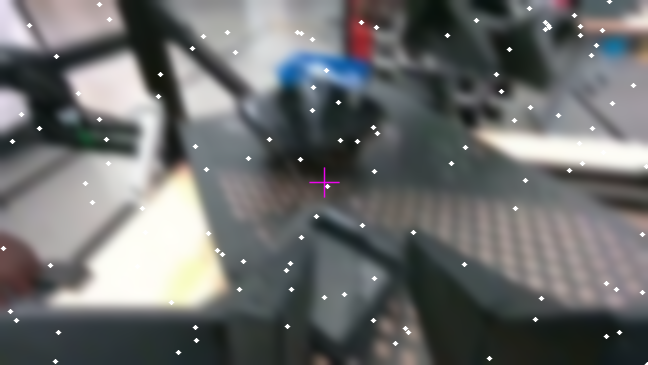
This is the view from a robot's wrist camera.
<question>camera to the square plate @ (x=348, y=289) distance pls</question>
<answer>The range from the camera to the square plate @ (x=348, y=289) is 16.3 cm.</answer>
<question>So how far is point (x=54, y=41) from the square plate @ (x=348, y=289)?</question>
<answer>The Euclidean distance from point (x=54, y=41) to the square plate @ (x=348, y=289) measures 276.6 cm.</answer>
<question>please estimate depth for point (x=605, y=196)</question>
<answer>Point (x=605, y=196) is at a depth of 42.5 cm.</answer>
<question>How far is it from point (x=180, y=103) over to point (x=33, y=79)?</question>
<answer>Point (x=33, y=79) lies at a distance from point (x=180, y=103) of about 24.3 cm.</answer>
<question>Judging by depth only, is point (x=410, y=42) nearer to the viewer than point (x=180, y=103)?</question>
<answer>yes</answer>
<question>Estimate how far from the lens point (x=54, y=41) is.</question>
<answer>Point (x=54, y=41) appears at a camera distance of 207.0 cm.</answer>
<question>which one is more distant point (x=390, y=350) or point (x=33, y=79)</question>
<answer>For point (x=390, y=350) versus point (x=33, y=79), the deeper object is point (x=33, y=79).</answer>
